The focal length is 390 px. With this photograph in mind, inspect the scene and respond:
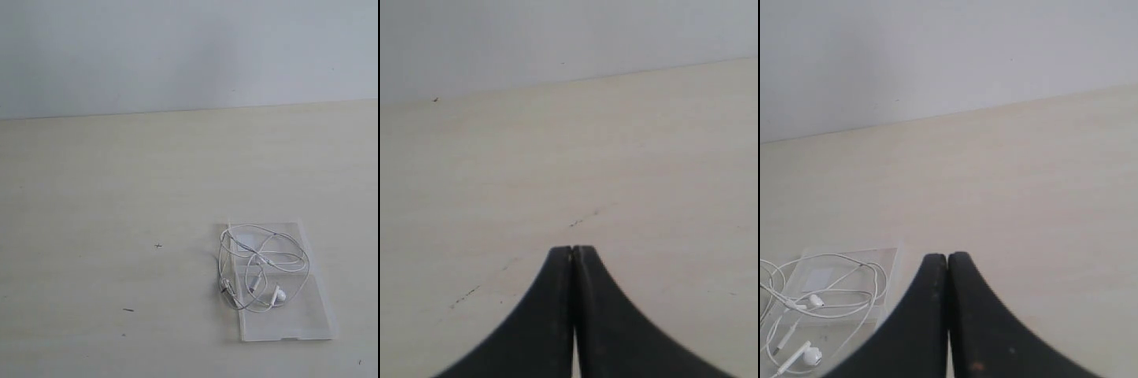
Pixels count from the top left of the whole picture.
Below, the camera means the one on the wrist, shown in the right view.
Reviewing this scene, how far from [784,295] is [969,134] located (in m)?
0.36

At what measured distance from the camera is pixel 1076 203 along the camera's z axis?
43.9 cm

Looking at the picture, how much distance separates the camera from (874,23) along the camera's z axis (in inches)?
24.35

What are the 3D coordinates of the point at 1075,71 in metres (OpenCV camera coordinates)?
(0.216, -0.202, 0.666)

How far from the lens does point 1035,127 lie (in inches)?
24.11

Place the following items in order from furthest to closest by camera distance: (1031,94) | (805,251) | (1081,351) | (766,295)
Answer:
(1031,94) > (805,251) > (766,295) > (1081,351)

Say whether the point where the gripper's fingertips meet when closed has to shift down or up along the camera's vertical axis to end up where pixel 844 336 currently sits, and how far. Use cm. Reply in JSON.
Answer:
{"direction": "down", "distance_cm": 9.8}

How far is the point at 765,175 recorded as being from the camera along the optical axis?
2.085ft

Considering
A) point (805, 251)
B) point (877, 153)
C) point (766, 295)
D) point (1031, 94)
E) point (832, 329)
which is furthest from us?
point (1031, 94)

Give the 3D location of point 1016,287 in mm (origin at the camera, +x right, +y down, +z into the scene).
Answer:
(60, 89, 356)

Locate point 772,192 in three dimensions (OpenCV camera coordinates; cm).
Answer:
(-26.7, 0.5, 58.6)

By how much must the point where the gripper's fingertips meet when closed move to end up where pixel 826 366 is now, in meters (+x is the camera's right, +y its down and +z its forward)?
(-0.098, 0.115, 0.200)

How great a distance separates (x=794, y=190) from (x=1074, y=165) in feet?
1.31

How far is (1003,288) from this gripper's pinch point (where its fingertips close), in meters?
0.25

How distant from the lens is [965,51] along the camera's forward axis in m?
0.65

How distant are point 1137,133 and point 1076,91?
0.18 meters

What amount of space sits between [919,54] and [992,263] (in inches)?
16.17

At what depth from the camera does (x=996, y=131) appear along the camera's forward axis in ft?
2.04

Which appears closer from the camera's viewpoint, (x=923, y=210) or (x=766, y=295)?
(x=766, y=295)

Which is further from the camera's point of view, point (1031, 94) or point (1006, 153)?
point (1031, 94)

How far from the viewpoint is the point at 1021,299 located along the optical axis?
0.34 meters

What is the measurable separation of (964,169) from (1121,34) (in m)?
0.35

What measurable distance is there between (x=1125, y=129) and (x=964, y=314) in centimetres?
54.6

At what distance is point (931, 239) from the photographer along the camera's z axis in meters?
0.43

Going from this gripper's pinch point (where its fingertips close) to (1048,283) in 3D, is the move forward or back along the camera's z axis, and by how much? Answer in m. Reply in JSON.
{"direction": "forward", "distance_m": 0.233}

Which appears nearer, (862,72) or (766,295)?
(766,295)

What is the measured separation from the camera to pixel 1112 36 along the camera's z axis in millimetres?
631
